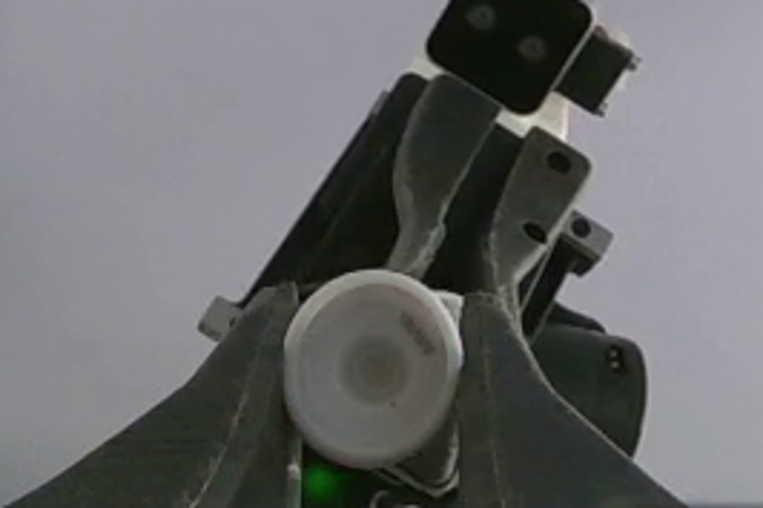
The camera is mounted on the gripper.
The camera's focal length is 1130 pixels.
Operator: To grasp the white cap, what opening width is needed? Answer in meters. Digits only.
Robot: 0.018
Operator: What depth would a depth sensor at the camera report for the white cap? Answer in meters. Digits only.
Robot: 0.118
